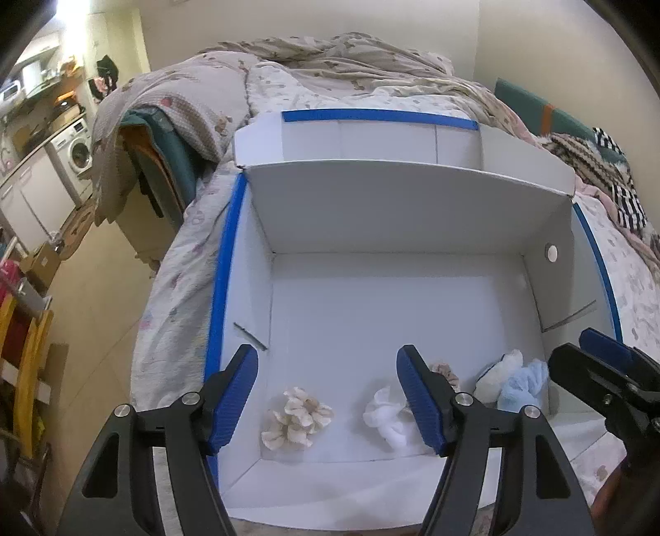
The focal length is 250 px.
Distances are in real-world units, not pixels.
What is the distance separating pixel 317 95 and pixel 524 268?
1017 millimetres

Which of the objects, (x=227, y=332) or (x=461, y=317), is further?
(x=461, y=317)

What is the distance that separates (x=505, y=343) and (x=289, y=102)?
0.794 meters

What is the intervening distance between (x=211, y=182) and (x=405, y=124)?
355mm

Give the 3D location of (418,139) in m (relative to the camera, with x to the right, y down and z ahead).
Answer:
(0.149, -0.231, 0.353)

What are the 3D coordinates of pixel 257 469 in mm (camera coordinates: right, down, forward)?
(-58, 155, 161)

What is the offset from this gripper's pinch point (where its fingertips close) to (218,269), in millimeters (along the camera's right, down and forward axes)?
(-64, -41, 9)

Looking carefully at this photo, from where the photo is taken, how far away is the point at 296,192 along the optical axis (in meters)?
0.197

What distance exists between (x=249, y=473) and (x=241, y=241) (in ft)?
0.585

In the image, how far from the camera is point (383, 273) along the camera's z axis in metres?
0.268

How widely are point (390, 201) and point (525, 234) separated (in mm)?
186

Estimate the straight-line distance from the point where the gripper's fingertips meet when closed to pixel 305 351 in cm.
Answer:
11.2

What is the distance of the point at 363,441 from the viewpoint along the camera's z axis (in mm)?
195

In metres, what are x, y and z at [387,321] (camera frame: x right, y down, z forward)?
(0.060, 0.041, 0.245)

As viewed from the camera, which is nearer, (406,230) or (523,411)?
(523,411)

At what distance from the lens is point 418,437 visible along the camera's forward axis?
0.629 feet

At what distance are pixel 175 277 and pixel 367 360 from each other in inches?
10.40

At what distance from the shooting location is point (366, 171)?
0.585 feet

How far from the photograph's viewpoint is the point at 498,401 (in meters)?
0.175

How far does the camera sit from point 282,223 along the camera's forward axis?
0.233m

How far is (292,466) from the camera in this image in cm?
18.0

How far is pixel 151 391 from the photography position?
219mm

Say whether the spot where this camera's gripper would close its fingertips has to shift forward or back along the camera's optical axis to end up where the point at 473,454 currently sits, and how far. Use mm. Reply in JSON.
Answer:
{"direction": "back", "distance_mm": 82}

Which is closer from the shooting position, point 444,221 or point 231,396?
point 231,396

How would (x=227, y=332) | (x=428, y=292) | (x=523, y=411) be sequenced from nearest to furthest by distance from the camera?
(x=523, y=411), (x=227, y=332), (x=428, y=292)

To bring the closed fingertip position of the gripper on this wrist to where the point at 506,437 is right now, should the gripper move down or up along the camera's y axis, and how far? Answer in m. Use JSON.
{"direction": "down", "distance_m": 0.018}

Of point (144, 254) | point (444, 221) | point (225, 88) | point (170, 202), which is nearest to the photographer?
point (444, 221)
